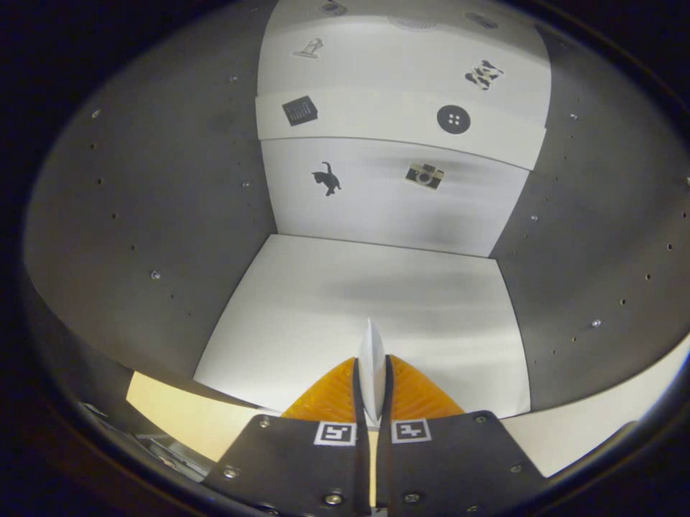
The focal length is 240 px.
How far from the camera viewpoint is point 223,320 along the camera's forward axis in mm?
231

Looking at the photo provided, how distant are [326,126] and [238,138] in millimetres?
101

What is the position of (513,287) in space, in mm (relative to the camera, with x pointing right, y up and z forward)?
(208, -40, 237)

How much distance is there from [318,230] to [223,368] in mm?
245

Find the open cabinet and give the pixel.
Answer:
(145,215)

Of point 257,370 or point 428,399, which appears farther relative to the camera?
point 257,370

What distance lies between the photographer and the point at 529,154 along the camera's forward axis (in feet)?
0.62

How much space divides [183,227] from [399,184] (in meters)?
0.24

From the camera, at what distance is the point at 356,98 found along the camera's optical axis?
20.2cm

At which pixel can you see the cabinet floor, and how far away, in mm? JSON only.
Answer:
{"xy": [353, 301], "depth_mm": 250}

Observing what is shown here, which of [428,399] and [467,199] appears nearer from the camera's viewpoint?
[428,399]

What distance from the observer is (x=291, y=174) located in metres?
0.29

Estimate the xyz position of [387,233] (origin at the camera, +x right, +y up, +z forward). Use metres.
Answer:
(0.060, 0.040, 0.327)

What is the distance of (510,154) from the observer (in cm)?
20.2

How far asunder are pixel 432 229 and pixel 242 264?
256 millimetres

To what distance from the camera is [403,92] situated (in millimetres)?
186

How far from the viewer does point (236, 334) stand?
21.9cm

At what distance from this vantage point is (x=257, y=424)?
0.206 ft
